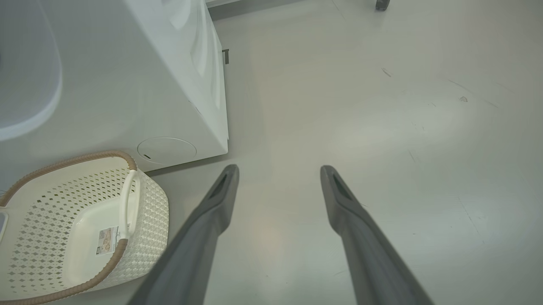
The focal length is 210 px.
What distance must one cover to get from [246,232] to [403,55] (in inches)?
24.71

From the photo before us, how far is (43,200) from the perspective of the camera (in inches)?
15.55

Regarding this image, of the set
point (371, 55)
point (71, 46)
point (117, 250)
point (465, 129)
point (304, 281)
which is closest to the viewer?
point (71, 46)

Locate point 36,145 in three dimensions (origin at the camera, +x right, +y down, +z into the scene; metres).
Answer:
(-0.382, -0.011, 0.326)

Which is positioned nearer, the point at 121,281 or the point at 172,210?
the point at 121,281

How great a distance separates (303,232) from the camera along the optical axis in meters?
0.385

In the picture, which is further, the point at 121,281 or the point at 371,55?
the point at 371,55

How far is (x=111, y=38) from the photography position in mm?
217

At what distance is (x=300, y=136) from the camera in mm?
492

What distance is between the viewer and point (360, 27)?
66.4 cm

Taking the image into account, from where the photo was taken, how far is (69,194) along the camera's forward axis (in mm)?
422

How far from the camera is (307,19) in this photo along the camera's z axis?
0.726 metres

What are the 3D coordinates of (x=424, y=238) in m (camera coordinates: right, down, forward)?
(0.269, 0.150, 0.353)

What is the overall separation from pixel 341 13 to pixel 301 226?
28.86 inches

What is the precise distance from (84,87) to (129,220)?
0.196m

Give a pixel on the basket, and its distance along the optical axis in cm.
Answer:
[148, 212], 35.5 cm

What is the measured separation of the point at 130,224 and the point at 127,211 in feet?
0.100

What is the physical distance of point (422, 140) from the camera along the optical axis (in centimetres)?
44.4
